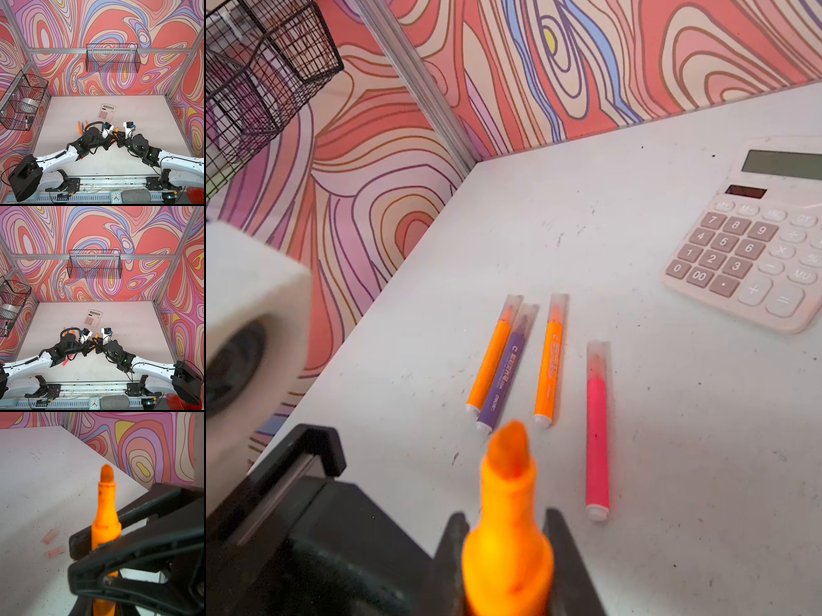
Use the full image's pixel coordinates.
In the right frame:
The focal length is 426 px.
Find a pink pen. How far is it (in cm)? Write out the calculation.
Location: (595, 432)
Endpoints: (597, 341), (597, 521)
Apparent size = 521 - 341 = 180 px
Actual size ≈ 13.5 cm
Depth = focal length · actual size / apparent size = 426 · 13.5 / 180 = 31.9 cm
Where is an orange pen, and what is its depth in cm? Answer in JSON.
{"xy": [509, 478], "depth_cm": 6.2}
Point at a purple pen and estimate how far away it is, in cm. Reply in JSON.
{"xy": [505, 367], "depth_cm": 40.8}
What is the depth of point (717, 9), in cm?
47.8
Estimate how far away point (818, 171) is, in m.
0.324
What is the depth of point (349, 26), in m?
0.694
